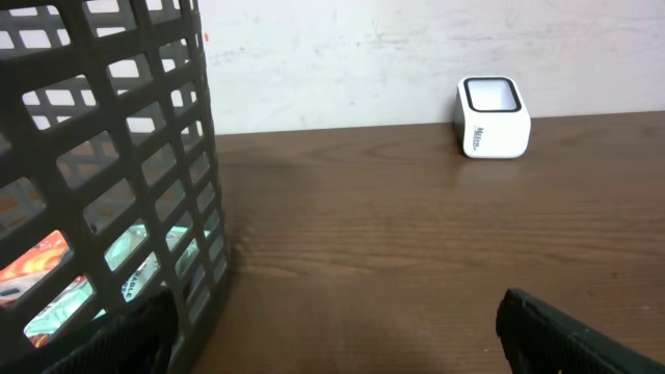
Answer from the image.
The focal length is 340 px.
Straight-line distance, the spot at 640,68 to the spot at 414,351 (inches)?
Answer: Measured point to point, the spot at 640,68 and the spot at 414,351 are 24.8 inches apart.
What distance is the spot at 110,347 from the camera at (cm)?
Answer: The spot at 110,347 has a depth from the camera of 7.3 centimeters.
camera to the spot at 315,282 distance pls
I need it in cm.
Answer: The distance between the lens and the spot at 315,282 is 31.2 centimeters.
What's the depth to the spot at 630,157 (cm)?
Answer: In camera coordinates, the spot at 630,157 has a depth of 46.7 centimeters.
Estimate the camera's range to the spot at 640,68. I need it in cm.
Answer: From where the picture was taken, the spot at 640,68 is about 55.5 centimeters away.
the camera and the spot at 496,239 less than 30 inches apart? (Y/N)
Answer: Y
